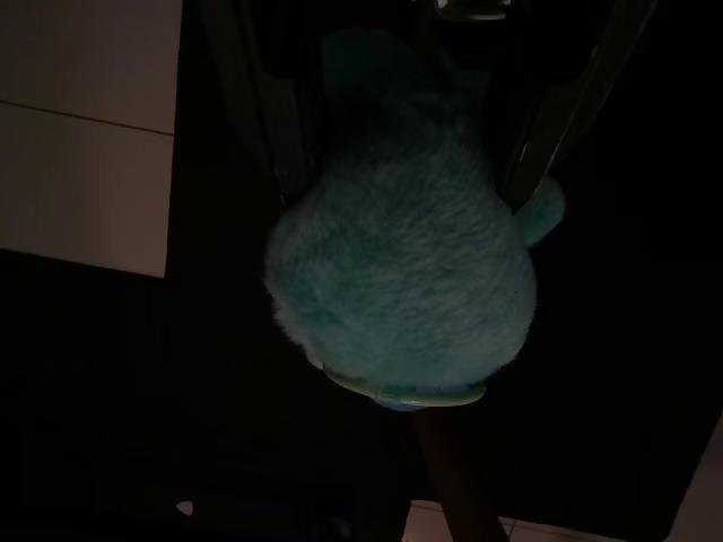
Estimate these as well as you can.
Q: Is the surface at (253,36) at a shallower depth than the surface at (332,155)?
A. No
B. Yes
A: B
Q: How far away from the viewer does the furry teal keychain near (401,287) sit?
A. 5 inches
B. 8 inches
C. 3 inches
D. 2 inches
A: C
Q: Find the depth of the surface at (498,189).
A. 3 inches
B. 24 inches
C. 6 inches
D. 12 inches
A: A
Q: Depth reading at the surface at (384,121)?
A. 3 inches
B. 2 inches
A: A
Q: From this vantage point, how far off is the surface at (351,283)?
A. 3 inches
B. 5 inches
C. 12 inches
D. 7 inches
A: A
